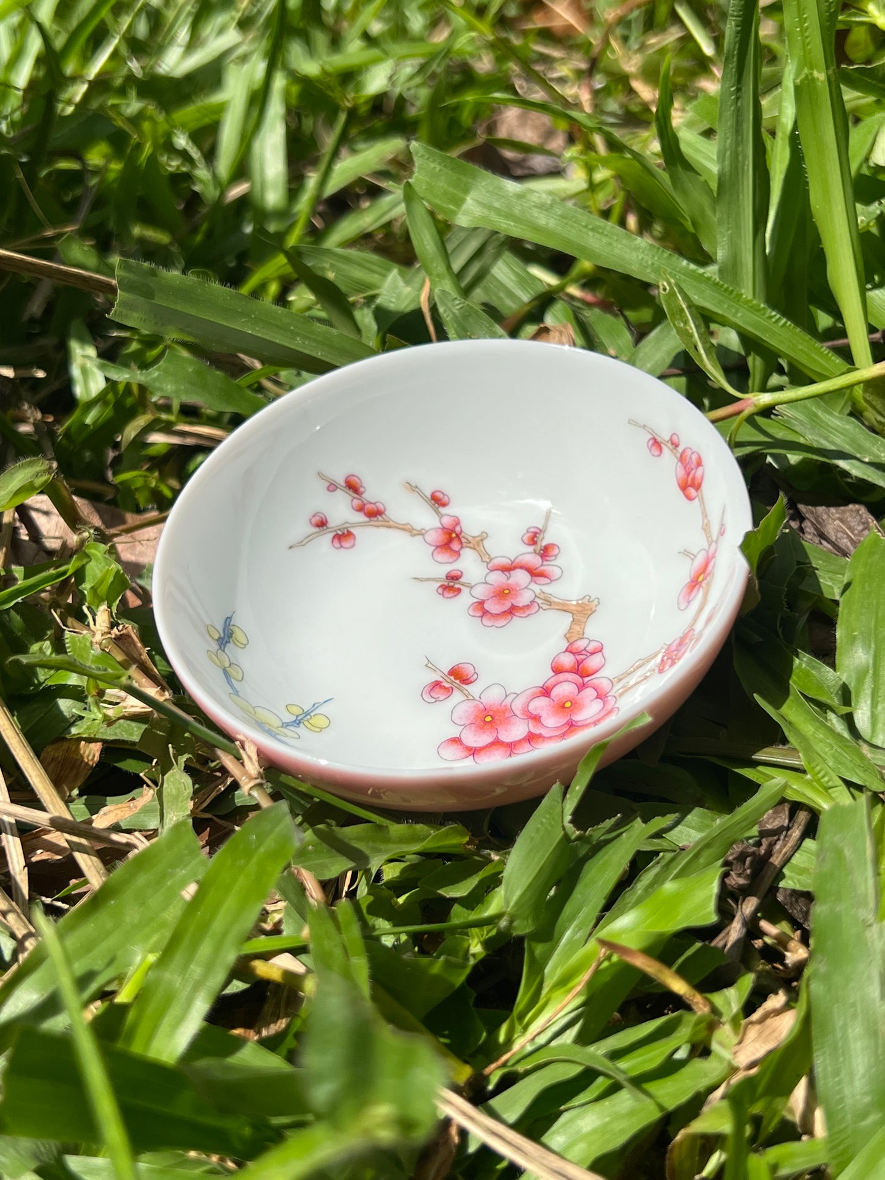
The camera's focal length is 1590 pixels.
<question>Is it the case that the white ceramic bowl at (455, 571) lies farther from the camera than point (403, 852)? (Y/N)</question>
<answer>Y</answer>
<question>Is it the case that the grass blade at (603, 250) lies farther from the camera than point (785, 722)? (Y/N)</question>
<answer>Y</answer>
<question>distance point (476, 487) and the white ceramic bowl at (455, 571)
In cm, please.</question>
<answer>1.3</answer>
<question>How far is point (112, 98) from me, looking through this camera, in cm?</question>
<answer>26.4</answer>
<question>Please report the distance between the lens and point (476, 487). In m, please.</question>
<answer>0.219</answer>
